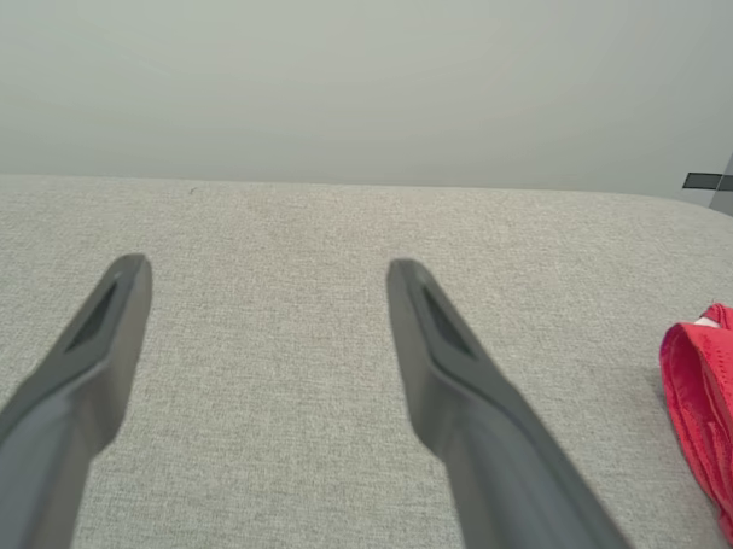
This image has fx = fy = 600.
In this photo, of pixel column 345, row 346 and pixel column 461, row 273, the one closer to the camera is pixel column 345, row 346.
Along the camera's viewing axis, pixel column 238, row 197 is 480mm out.
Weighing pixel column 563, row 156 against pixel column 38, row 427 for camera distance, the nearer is pixel column 38, row 427.
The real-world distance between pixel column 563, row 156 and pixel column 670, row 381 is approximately 428mm.
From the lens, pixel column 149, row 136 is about 702mm away.
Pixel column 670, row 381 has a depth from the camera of 338mm.
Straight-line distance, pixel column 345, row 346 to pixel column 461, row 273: 110mm.
